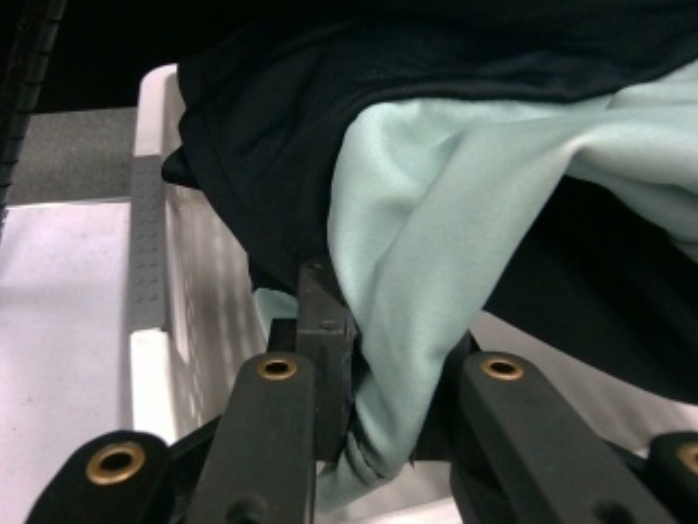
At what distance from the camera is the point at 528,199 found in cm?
7.0

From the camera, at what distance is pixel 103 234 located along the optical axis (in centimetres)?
25.6

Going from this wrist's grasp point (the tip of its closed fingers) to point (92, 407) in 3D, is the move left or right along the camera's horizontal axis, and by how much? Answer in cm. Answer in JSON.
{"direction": "left", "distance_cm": 11.2}

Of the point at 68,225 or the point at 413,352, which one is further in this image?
the point at 68,225

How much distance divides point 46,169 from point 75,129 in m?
0.161

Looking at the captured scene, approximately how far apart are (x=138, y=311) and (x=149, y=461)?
93 mm

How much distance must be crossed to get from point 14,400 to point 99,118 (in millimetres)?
1292

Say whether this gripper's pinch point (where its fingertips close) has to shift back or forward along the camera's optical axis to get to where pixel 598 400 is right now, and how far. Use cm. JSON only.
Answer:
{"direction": "forward", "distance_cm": 11.6}

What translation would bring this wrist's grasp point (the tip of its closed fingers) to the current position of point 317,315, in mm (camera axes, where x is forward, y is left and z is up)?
(-30, 8, -3)

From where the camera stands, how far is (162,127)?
0.642 feet

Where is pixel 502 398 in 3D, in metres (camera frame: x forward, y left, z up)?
(0.066, -0.021, -0.019)

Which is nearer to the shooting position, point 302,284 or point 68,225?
point 302,284

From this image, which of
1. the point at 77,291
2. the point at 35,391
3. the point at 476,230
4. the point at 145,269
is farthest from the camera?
the point at 77,291

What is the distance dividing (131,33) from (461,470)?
120.3cm

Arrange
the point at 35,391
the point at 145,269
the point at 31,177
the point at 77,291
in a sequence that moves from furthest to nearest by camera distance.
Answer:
the point at 31,177
the point at 77,291
the point at 35,391
the point at 145,269

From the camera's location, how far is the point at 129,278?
5.76 inches

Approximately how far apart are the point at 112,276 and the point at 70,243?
0.034 metres

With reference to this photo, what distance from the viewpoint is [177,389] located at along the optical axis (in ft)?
0.439

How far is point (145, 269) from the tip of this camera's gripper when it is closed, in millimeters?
77

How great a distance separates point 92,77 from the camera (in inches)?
43.02

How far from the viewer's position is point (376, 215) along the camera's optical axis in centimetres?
8.4

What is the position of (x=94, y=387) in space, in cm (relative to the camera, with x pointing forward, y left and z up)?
(20.2, 11.2, -5.5)

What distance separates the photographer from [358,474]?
8.3cm

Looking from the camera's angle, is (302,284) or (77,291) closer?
(302,284)

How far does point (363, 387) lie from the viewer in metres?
0.084

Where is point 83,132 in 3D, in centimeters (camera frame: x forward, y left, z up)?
(123.2, 71.5, 35.1)

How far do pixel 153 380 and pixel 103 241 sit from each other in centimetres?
15.7
